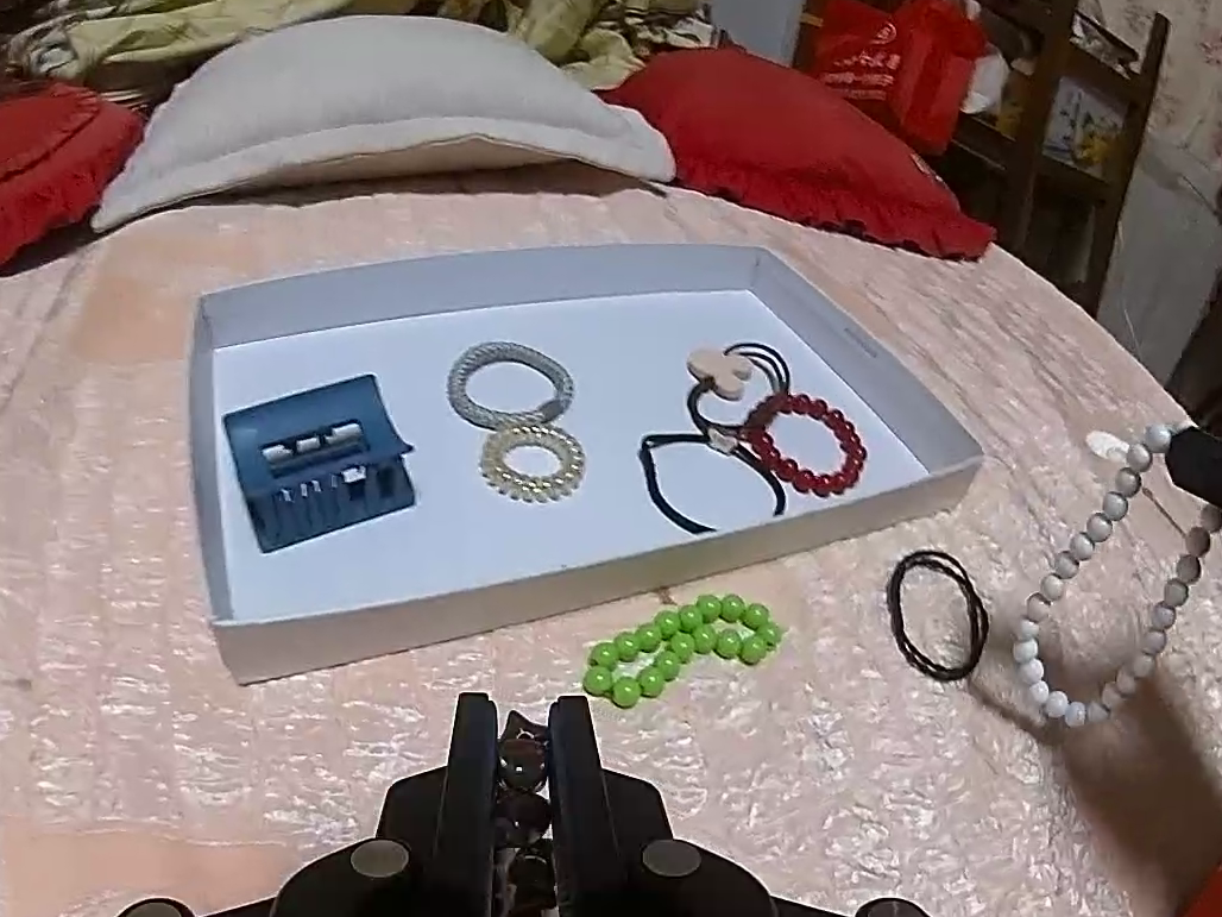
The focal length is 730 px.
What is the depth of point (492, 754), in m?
0.10
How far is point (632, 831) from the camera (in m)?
0.09
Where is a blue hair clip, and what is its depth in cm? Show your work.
Location: (319, 465)
Edge pixels: (238, 486), (401, 438)
Size in pixels = √((401 - 238)² + (486 - 438)²) = 170 px
True size ≈ 6.3 cm
Distance from the camera = focal length · true size / size in pixels = 730 · 6.3 / 170 = 27.1 cm
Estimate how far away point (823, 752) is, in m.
0.22
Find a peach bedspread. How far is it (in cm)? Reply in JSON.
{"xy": [49, 720], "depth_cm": 20.3}
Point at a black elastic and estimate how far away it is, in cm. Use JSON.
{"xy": [937, 613], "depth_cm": 26.6}
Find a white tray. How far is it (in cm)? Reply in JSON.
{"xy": [241, 635], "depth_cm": 20.2}
